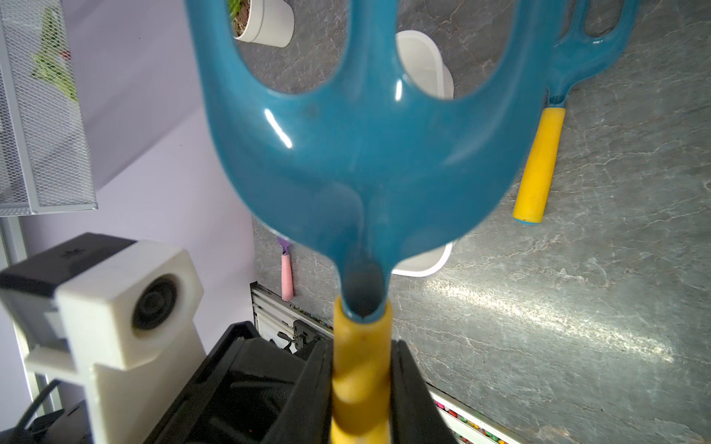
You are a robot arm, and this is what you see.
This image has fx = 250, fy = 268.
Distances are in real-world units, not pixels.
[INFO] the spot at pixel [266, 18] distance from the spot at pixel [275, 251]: 42.7 centimetres
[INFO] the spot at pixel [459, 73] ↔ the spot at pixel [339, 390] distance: 31.3 centimetres
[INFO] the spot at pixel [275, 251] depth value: 59.8 centimetres
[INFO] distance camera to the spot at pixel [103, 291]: 7.3 centimetres
